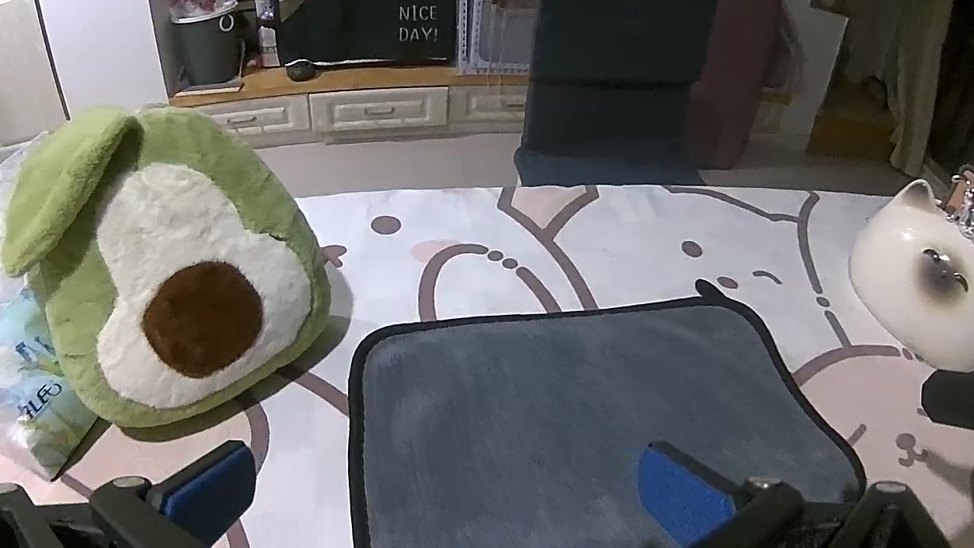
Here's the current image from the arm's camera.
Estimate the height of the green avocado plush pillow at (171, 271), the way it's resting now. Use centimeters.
17cm.
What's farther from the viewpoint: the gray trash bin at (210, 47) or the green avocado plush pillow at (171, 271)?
The gray trash bin.
